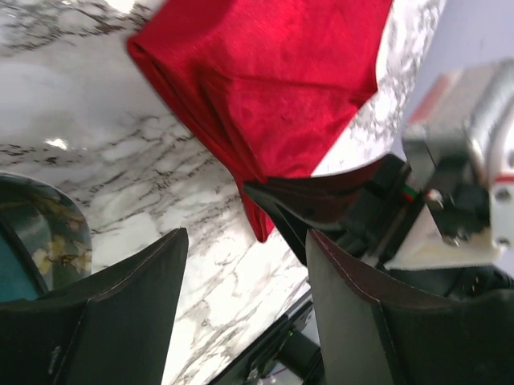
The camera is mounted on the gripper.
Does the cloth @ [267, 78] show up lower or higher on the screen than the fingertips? higher
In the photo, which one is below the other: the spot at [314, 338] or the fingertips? the spot at [314, 338]
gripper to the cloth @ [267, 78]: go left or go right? right
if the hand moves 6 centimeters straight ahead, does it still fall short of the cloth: yep
